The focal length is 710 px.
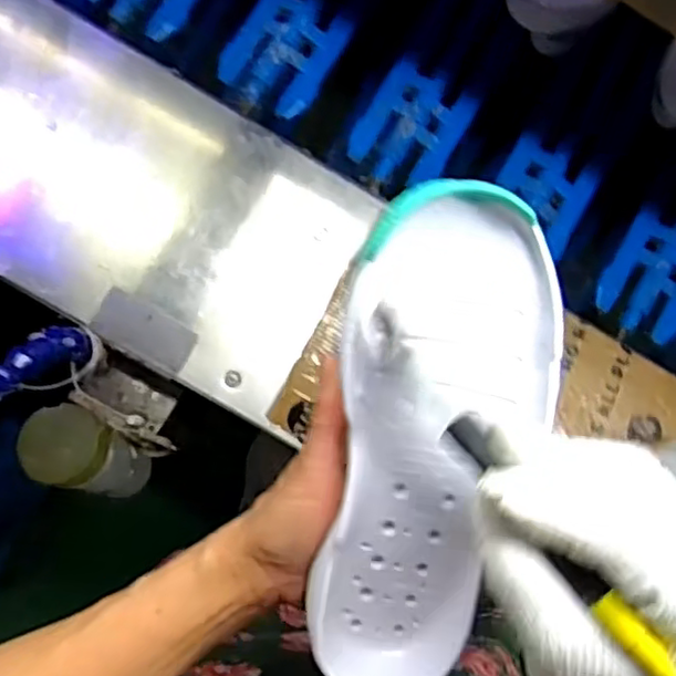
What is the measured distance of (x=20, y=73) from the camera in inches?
27.87

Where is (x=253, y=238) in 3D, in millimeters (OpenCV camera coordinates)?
(-74, -88, 690)

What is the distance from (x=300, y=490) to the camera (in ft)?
1.069

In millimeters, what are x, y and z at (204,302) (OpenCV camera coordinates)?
(-119, -29, 682)

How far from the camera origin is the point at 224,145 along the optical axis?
27.29 inches

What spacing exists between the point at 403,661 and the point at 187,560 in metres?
0.118

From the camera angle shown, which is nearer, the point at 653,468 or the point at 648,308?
the point at 653,468

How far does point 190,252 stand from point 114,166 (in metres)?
0.097

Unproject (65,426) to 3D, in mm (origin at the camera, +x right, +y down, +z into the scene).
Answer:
(-239, 82, 667)

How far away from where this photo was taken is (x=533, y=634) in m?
0.233

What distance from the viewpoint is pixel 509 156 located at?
2.406 feet

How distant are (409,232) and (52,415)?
19.66 inches

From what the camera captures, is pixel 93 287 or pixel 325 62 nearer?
pixel 93 287

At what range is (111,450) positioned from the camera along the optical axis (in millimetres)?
688

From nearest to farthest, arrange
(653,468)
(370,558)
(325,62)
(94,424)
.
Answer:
1. (653,468)
2. (370,558)
3. (94,424)
4. (325,62)

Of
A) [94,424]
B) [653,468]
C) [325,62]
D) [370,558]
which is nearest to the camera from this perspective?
[653,468]

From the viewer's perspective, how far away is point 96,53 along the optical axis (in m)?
0.705

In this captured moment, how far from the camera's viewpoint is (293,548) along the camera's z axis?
13.03 inches

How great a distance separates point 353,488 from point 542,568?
0.102 metres

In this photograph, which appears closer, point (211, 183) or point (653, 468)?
point (653, 468)

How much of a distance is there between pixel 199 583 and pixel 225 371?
1.108 ft

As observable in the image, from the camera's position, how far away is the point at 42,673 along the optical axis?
324 millimetres

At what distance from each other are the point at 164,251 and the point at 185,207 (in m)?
0.045
